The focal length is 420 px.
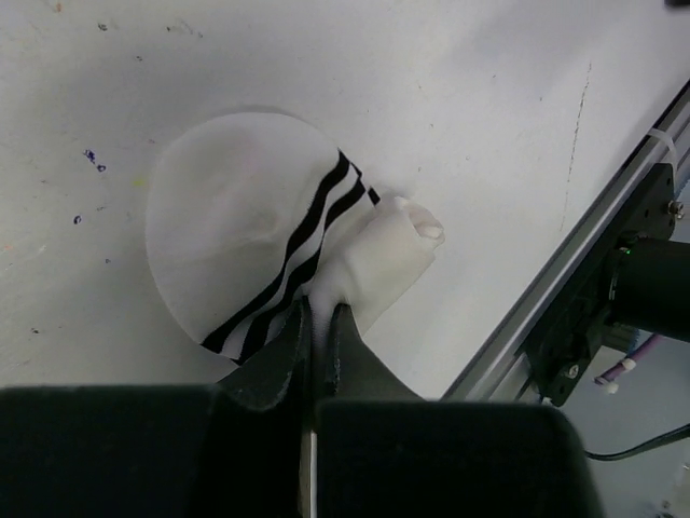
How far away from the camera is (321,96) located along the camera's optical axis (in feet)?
0.477

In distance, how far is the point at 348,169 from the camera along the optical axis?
15.0cm

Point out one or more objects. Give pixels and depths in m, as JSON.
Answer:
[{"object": "white sock", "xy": [243, 210], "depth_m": 0.133}]

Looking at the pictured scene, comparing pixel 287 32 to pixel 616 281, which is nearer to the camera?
pixel 287 32

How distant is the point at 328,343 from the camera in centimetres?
10.5

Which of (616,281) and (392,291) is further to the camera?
(616,281)

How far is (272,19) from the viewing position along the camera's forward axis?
0.427 feet

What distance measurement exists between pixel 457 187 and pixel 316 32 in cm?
9.4

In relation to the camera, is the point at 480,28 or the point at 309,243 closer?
the point at 309,243

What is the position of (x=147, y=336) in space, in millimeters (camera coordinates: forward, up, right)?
(126, -22, -59)

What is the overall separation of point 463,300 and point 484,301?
0.020 metres

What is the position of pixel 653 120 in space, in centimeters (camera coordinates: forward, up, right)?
(31.7, 10.8, 23.6)

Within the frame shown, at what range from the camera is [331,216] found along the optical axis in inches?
5.84

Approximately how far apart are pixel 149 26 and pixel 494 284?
7.64 inches

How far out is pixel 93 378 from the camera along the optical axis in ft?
0.392

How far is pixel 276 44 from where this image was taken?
132 mm

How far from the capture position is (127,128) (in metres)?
0.113

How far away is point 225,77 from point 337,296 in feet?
0.249
